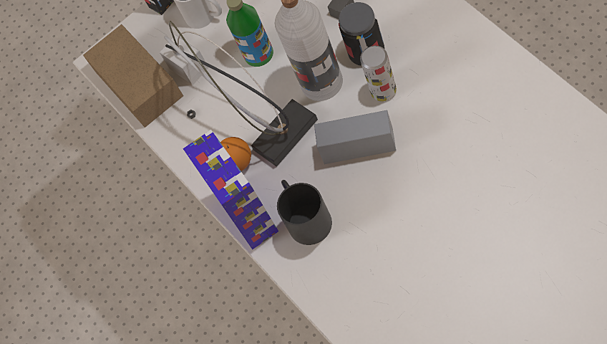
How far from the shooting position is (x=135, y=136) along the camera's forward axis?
10.822ft

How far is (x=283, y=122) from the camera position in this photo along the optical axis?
2.201m

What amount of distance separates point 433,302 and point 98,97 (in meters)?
1.698

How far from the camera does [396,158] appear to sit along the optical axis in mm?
2143

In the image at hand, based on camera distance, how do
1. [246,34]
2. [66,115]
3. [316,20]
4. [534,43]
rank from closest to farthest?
1. [316,20]
2. [246,34]
3. [534,43]
4. [66,115]

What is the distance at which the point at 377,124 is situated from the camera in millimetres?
2096

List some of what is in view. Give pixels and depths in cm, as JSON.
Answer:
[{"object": "bottle", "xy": [248, 33], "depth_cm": 219.0}]

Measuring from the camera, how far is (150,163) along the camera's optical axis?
324.8 cm

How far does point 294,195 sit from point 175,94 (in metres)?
0.379

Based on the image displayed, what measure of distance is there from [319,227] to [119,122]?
142.8 cm

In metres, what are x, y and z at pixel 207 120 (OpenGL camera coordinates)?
(-0.197, 0.107, -2.271)

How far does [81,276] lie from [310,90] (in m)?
1.224

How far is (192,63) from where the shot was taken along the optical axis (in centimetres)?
205.6

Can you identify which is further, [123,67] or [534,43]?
[534,43]

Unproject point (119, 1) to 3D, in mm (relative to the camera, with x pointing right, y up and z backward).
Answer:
(-591, 545, -3530)

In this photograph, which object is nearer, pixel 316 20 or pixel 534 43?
pixel 316 20

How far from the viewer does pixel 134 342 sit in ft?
9.888

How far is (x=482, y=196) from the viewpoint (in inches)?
81.58
